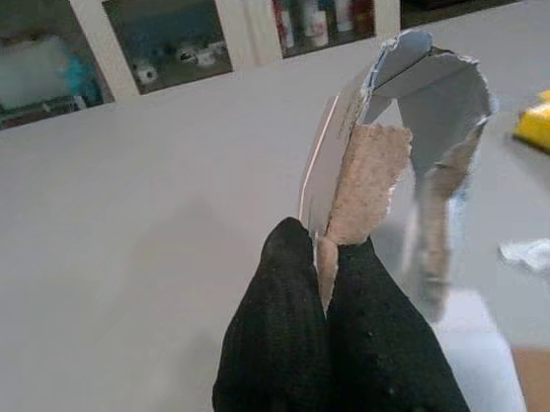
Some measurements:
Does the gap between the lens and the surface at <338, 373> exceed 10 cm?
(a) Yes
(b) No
(b)
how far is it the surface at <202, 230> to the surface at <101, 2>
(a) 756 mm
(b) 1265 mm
(a)
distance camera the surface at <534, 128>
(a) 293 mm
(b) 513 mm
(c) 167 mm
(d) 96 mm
(a)
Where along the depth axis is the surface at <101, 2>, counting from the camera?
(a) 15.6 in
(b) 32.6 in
(b)
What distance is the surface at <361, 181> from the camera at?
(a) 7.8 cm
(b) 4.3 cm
(a)
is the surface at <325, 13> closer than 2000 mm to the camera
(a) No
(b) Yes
(b)
